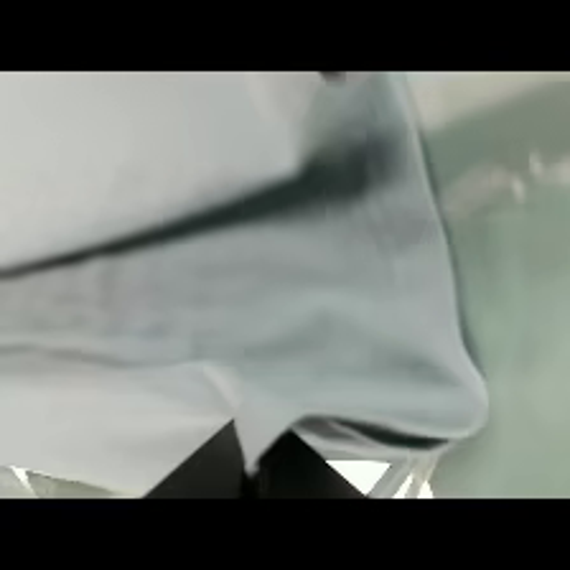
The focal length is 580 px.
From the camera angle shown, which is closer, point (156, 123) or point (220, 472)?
point (220, 472)

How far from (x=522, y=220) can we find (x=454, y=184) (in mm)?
23

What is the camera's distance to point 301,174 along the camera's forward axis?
212mm

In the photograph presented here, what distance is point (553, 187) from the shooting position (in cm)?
16.3

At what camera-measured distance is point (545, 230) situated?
0.553ft

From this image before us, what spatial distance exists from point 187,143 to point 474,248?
4.67 inches

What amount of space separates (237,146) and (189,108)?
25mm

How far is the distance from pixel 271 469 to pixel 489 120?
0.379ft

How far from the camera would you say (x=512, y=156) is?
6.53 inches

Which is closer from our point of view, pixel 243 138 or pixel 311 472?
pixel 311 472

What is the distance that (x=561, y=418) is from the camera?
18.9cm

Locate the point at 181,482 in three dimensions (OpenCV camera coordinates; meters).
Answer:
(-0.015, 0.039, 0.138)

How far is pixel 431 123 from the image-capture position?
0.176 m

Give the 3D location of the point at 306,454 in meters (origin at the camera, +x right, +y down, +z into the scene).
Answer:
(0.016, 0.037, 0.158)

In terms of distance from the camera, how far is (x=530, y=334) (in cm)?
18.5

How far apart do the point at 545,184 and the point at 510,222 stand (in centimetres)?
1.5

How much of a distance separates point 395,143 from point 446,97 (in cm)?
2.2

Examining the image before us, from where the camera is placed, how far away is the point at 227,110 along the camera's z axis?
217mm

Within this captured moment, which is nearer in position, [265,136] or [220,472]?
[220,472]

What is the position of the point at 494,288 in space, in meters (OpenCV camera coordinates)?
(0.079, -0.009, 0.186)

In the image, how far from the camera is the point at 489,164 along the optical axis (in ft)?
0.560
